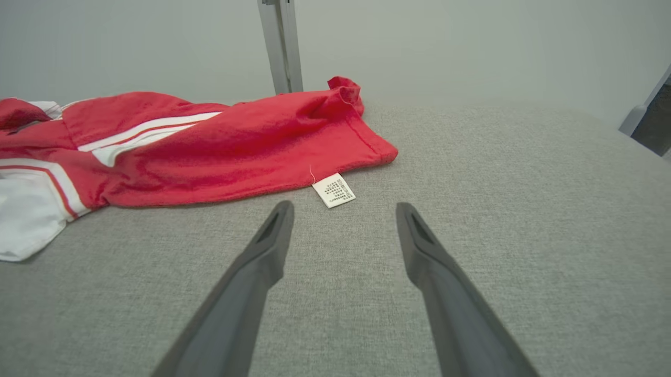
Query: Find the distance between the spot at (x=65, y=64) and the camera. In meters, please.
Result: It's 0.646 m away.
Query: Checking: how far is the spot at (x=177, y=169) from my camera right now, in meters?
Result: About 0.212 m.
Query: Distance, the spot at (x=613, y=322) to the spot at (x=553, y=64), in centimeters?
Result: Straight line: 73.4 cm.
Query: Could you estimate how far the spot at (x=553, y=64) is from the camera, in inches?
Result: Its depth is about 24.6 in.
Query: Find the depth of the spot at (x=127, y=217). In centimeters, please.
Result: I'd say 20.8 cm.
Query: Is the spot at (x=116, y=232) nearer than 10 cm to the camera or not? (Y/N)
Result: N.
